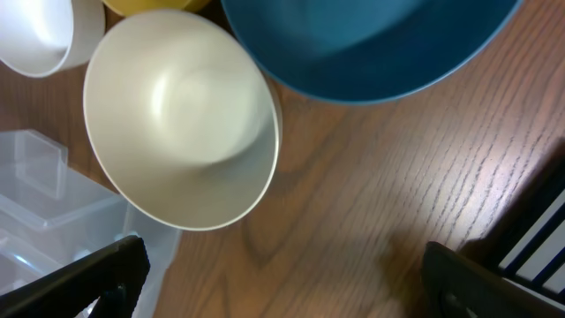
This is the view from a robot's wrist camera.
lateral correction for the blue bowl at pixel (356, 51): right
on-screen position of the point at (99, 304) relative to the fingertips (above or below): below
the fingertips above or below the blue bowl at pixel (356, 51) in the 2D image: below
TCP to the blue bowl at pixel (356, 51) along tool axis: 16.1 cm
